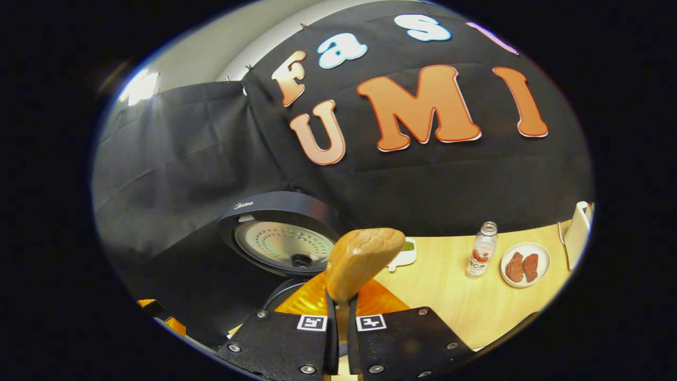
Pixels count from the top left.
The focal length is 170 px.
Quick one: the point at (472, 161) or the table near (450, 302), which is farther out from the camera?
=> point at (472, 161)
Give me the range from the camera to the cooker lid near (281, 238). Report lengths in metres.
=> 0.26
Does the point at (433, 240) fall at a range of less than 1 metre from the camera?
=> Yes
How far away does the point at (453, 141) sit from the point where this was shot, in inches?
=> 17
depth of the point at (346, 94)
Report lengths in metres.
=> 0.54
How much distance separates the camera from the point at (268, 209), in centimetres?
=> 18
